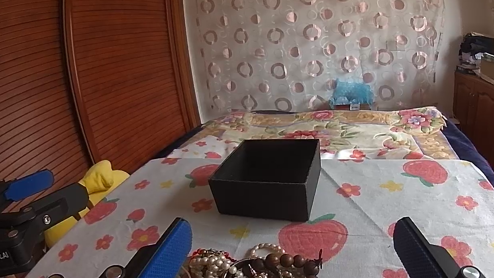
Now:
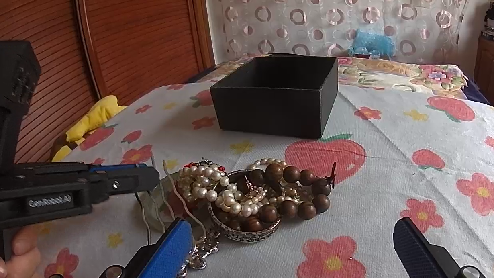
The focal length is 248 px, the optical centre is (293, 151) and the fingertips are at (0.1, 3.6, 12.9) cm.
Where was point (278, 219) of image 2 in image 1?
out of view
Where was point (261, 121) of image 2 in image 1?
[255, 209]
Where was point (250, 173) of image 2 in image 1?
[252, 261]
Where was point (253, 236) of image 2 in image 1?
out of view
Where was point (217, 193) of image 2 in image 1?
out of view
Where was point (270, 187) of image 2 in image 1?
[269, 270]
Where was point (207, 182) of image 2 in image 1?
[217, 269]
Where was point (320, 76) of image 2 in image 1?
[304, 167]
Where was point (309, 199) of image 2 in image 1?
out of view
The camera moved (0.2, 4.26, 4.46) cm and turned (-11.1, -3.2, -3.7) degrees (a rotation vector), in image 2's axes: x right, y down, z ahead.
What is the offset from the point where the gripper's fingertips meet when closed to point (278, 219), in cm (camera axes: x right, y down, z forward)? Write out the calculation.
Same point in image 1: out of view, so can't triangulate
Depth by eye ≈ 16.9 cm
Right of the camera ≈ -1.1 cm
Down from the camera ≈ 4.8 cm
From the fingertips = (right, down, depth) - fingertips = (-1.1, 4.8, 16.9) - (0.1, 3.6, 12.9) = (-1.2, 1.2, 4.0) cm
Between the fingers? no
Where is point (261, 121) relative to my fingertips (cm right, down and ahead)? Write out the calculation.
Same point in image 1: (255, 209)
Lens distortion: small
Without the rotation = (255, 209) rotated by (11.1, 3.2, 3.7) degrees = (268, 158)
Disparity in y = 158 - 121 = 37 px
Pixels from centre = 158 - 151 = 7 px
Depth = (focal length × move down - pixels from centre × move ahead) / disparity = (248 × 4.26 - 7 × 4.46) / 37 = (1056.48 - 31.22) / 37 = 1025.26 / 37 = 27.7 cm
Right of the camera = (x - centre x) × depth / focal length = (261 - 293) × 27.7 / 248 = -3.6 cm
Down from the camera = (y - centre y) × depth / focal length = (121 - 151) × 27.7 / 248 = -3.4 cm
From the fingertips = (right, down, depth) - fingertips = (-3.6, -3.4, 27.7) - (0.1, 3.6, 12.9) = (-3.7, -7.0, 14.8) cm
Between the fingers? no
